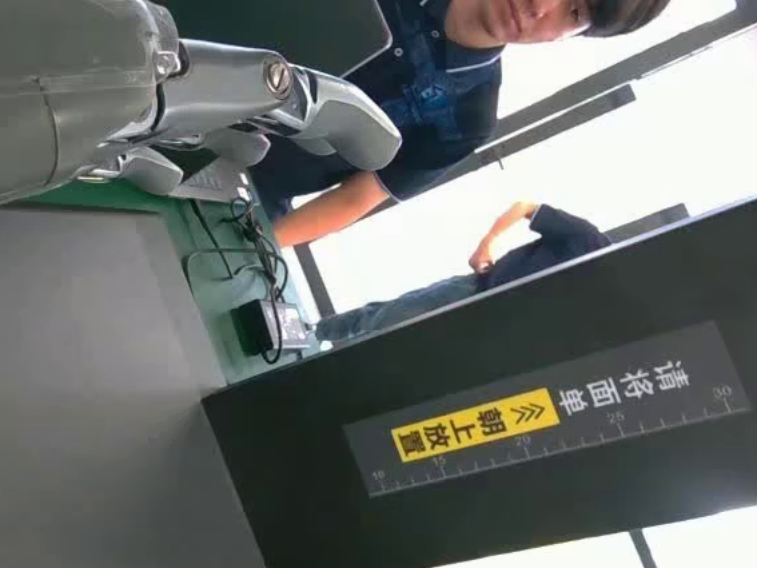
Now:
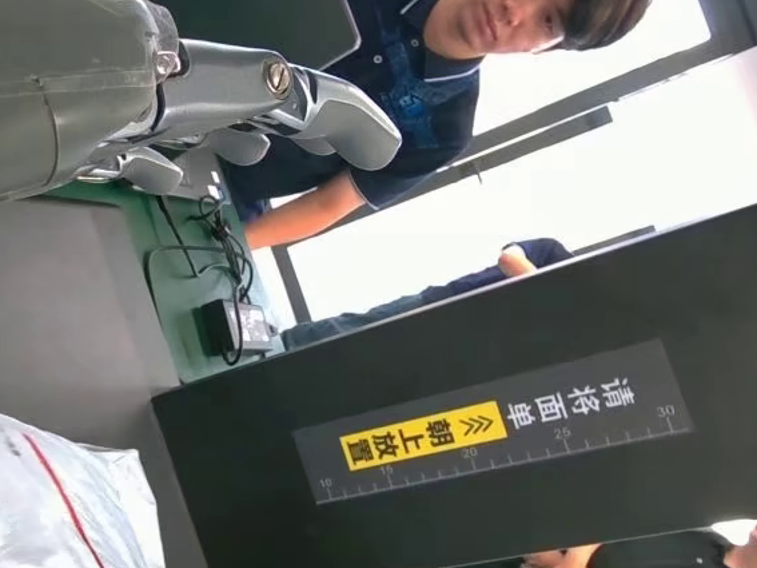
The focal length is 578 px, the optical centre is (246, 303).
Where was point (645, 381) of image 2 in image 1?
[699, 363]
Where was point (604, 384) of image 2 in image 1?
[657, 367]
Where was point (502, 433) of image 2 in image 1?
[555, 420]
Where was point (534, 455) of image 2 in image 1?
[588, 440]
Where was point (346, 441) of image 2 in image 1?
[397, 434]
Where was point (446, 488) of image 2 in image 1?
[499, 476]
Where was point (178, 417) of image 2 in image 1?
[228, 417]
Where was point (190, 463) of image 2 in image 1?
[242, 460]
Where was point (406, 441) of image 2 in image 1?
[458, 431]
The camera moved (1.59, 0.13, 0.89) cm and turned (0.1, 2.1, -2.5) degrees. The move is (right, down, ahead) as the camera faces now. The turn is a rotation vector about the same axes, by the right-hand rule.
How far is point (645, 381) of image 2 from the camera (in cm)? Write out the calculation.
Match in image 1: (699, 363)
Lens distortion: small
Corrected for the turn = (699, 363) rotated by (-0.1, -2.1, 2.5) degrees = (663, 381)
Parallax in x = 663 - 645 = 18 px
Pixels from centre = 663 - 246 = 417 px
Depth = (focal length · move right - pixels from centre · move ahead) / parallax = (578 · 1.59 - 417 · 0.89) / 18 = (919.02 - 371.13) / 18 = 547.89 / 18 = 30.4 cm
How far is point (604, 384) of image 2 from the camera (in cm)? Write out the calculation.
Match in image 1: (657, 367)
Lens distortion: small
Corrected for the turn = (657, 367) rotated by (-0.1, -2.1, 2.5) degrees = (623, 383)
Parallax in x = 623 - 604 = 19 px
Pixels from centre = 623 - 246 = 377 px
Depth = (focal length · move right - pixels from centre · move ahead) / parallax = (578 · 1.59 - 377 · 0.89) / 19 = (919.02 - 335.53) / 19 = 583.49 / 19 = 30.7 cm
